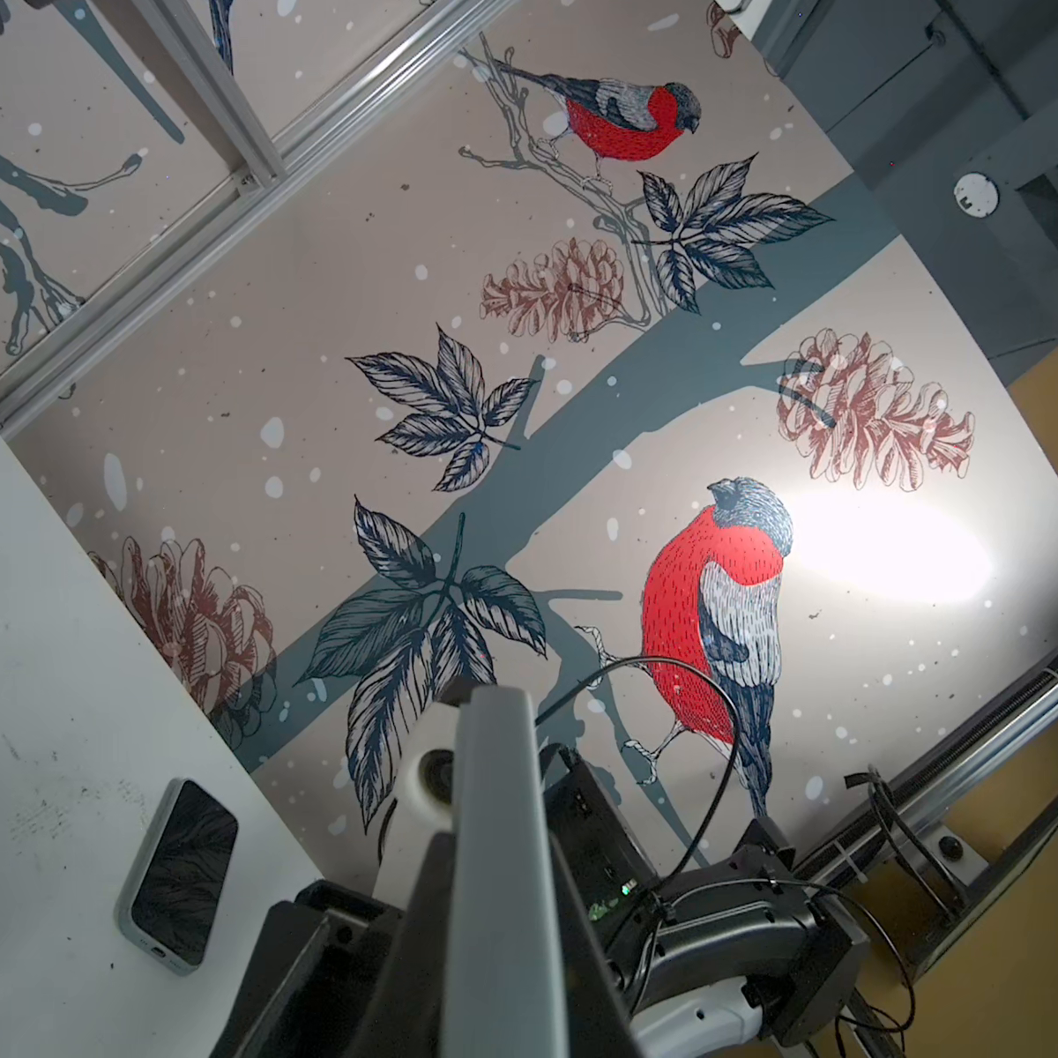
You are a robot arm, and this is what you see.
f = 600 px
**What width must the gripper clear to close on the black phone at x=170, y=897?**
Close to 3.1 in.

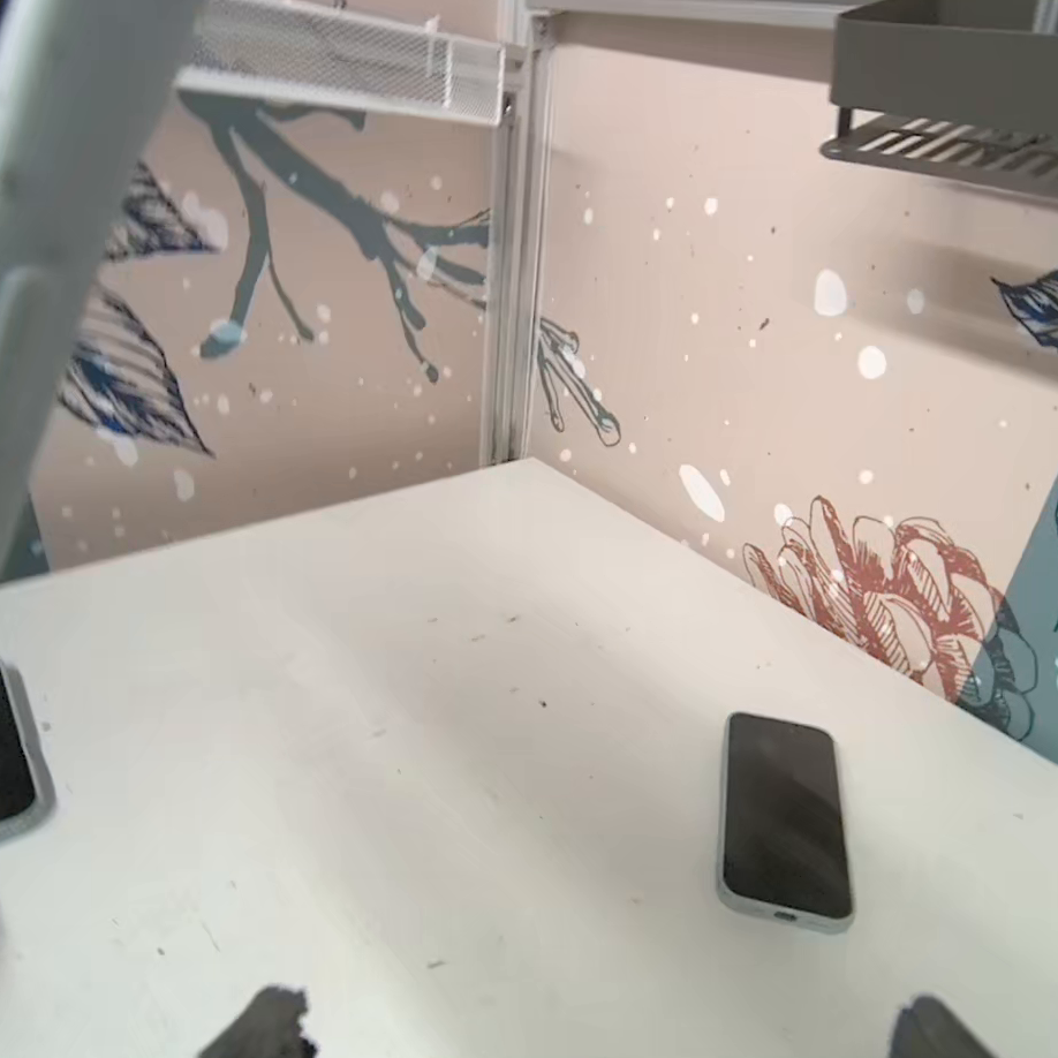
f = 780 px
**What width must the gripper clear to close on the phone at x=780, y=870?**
Close to 2.8 in.

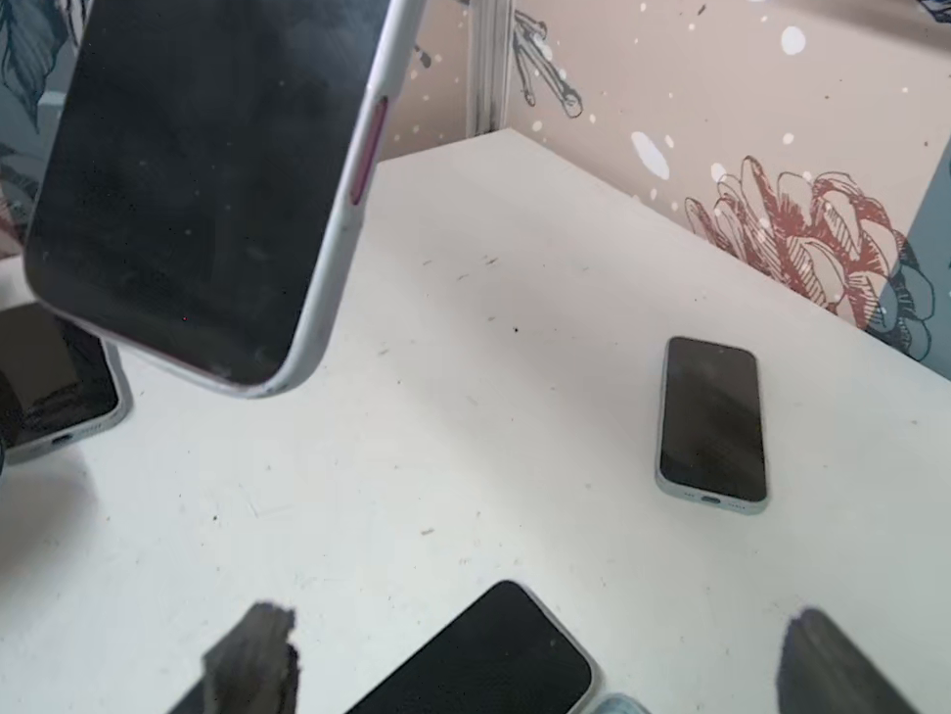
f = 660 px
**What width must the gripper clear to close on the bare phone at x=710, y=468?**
Close to 2.9 in.

